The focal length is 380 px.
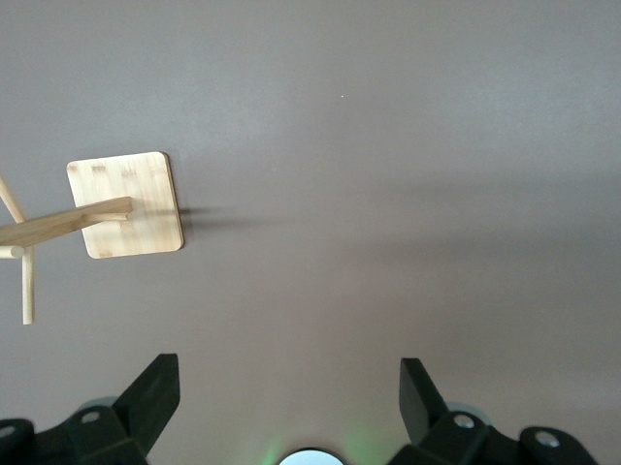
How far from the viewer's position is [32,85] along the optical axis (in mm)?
570

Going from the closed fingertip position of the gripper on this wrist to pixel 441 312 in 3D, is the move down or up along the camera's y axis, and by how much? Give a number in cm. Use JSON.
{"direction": "down", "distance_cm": 6.7}

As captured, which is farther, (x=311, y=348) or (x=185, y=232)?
(x=311, y=348)

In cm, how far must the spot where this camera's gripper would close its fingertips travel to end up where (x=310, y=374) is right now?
54.2

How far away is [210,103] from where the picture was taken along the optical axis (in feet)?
1.87

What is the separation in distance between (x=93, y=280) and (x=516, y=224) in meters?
0.71

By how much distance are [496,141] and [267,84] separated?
1.183 feet

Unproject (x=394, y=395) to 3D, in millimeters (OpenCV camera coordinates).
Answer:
(147, 289, 679)

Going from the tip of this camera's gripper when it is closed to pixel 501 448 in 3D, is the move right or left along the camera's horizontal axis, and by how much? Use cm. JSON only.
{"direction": "right", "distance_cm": 6.2}

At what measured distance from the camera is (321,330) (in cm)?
65.3

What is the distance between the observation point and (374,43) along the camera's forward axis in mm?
547

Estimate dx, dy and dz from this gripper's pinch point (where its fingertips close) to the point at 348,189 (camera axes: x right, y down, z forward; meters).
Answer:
(0.066, -0.137, 0.433)

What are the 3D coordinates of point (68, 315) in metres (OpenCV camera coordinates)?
(-0.432, 0.139, 0.656)

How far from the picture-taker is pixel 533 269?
0.62m

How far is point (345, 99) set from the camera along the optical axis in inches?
22.27

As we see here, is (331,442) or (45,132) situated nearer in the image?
(45,132)

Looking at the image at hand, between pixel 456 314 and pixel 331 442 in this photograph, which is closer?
pixel 456 314

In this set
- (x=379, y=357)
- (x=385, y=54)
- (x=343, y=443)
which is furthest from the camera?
(x=343, y=443)

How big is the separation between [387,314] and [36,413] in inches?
26.82

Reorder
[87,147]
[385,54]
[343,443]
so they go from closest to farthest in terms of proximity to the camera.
[385,54] < [87,147] < [343,443]

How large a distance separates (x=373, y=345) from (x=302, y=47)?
496 mm

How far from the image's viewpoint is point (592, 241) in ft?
2.00

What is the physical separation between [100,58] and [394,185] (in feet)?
1.59

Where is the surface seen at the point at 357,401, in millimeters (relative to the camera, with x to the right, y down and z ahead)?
(80, 301, 684)

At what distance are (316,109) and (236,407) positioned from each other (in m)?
0.54

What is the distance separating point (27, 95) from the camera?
573mm

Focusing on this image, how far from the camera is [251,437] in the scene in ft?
2.32
